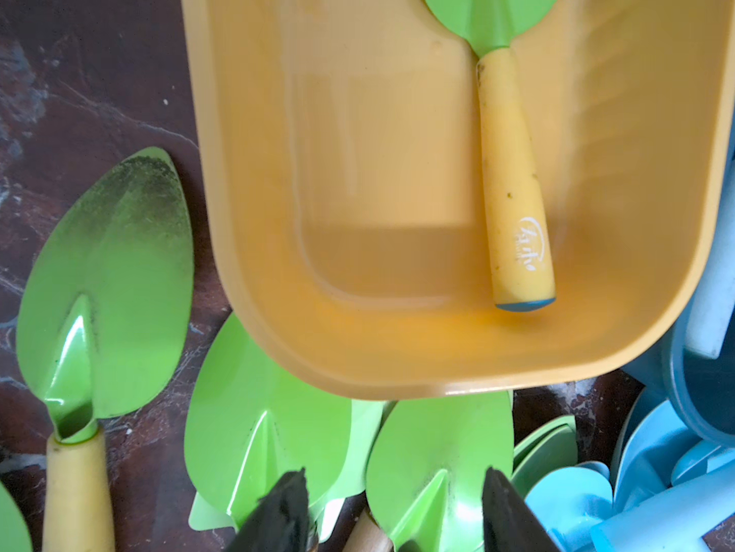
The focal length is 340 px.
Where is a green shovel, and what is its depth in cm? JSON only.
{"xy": [104, 316], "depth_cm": 13.1}
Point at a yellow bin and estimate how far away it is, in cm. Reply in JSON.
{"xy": [331, 77], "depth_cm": 14.9}
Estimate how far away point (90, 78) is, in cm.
13.7
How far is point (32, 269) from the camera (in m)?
0.14
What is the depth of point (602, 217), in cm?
15.3
